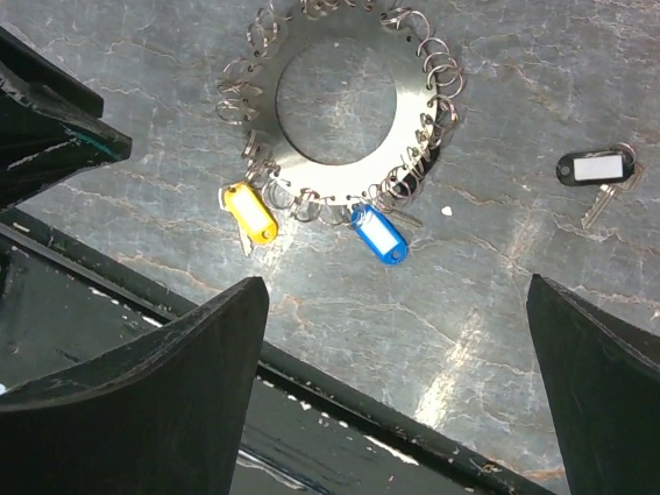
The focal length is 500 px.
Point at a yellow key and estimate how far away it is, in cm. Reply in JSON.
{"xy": [239, 198], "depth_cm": 36.0}
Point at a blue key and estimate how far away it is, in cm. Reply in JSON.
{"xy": [373, 227], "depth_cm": 35.2}
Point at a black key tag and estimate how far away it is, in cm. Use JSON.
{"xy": [598, 167], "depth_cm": 32.5}
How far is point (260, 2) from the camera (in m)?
0.345
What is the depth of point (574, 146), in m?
0.330
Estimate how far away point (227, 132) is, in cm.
36.1
